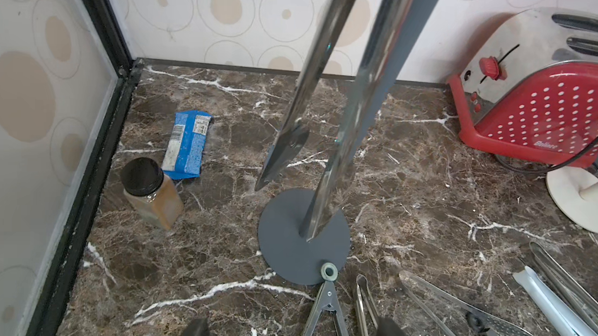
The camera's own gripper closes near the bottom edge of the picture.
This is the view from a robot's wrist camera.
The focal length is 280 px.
| lateral correction for the spice jar at pixel x=150, y=191 (mm; positive means left) | 160 |
| the spice jar at pixel x=150, y=191 offset from the gripper tips along pointing direction (mm) | 211 |
| the blue wrapper at pixel x=180, y=165 lateral side relative to the gripper | left |
| forward gap from the jaw tips along the tool axis to the blue wrapper at pixel x=180, y=165 (mm) | 329 |
